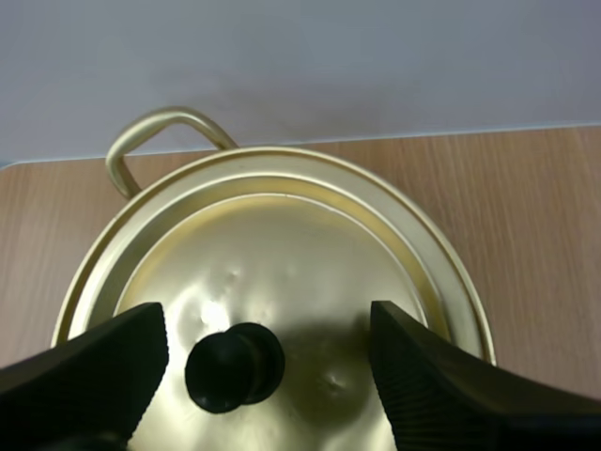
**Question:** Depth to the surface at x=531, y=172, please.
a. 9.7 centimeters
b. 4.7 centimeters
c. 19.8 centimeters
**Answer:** c

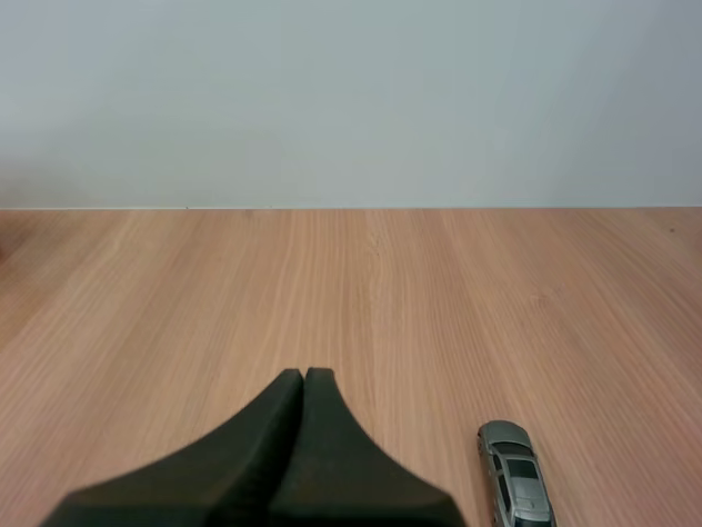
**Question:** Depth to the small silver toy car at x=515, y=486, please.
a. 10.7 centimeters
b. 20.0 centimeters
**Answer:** b

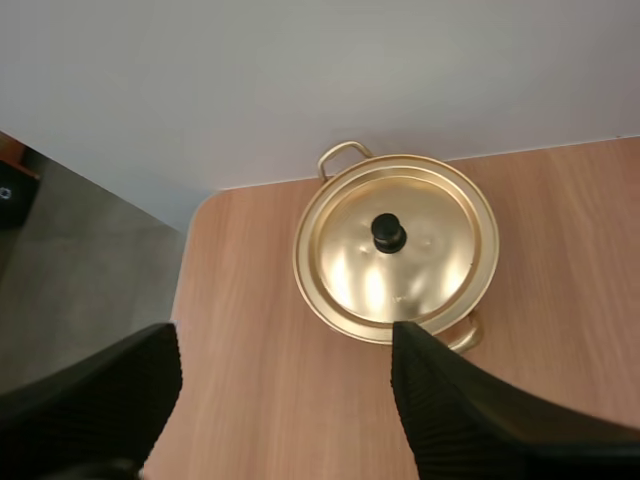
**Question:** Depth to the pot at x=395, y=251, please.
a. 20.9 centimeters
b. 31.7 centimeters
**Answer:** b

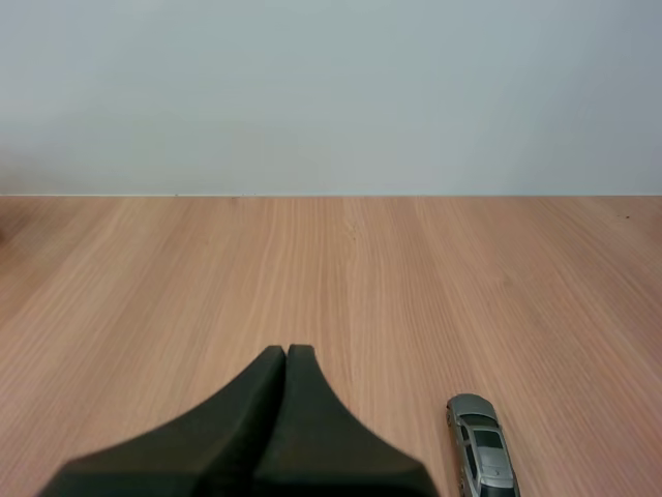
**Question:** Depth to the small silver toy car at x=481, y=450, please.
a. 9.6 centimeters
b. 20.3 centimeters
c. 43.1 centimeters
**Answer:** b

